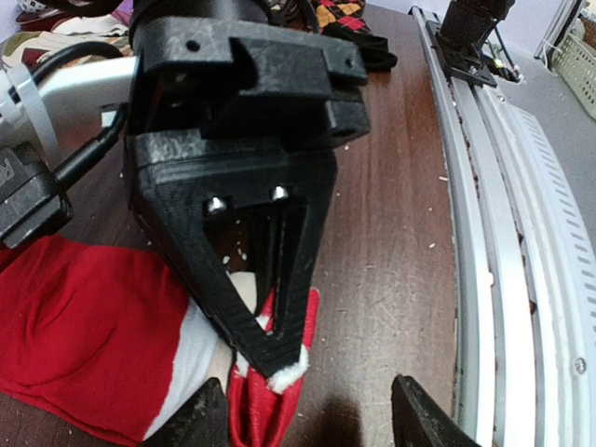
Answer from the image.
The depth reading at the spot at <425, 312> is six inches.
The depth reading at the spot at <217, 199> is three inches.
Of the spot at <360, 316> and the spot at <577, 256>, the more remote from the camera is the spot at <577, 256>.
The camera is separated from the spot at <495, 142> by nine inches.
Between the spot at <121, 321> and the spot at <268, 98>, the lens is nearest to the spot at <268, 98>.
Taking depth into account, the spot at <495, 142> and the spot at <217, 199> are ten inches apart.
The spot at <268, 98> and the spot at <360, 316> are four inches apart.
